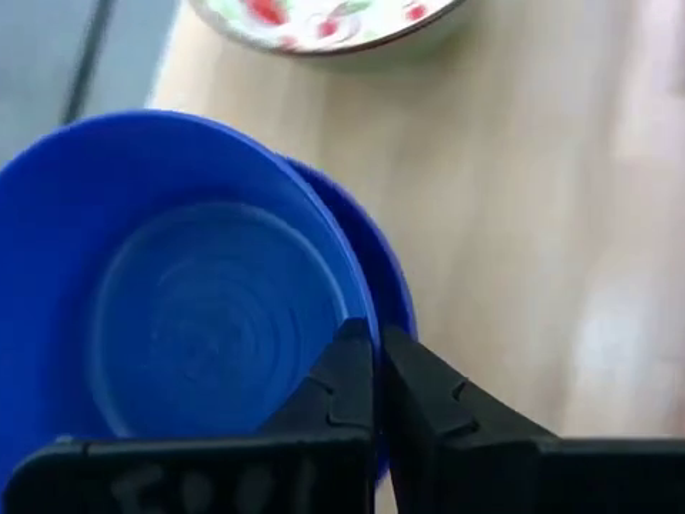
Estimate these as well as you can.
1. Could you figure out which of pixel <383, 99> and the blue mini bowl at <147, 314> is farther away? Format: JSON
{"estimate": "pixel <383, 99>"}
2. Of the two, pixel <287, 69> and pixel <538, 170>, which one is farther back? Format: JSON
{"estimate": "pixel <287, 69>"}
3. What is the depth value of pixel <430, 300> (metres)? Format: JSON
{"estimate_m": 0.326}
4. Depth estimate for pixel <406, 72>, please. Answer in metres. Format: JSON
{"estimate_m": 0.360}
5. What's nearer the camera in this picture, pixel <574, 206> or pixel <151, 427>? Format: JSON
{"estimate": "pixel <151, 427>"}
6. How far off is the blue mini bowl at <147, 314> from pixel <406, 72> (metres)? Format: JSON
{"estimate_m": 0.287}
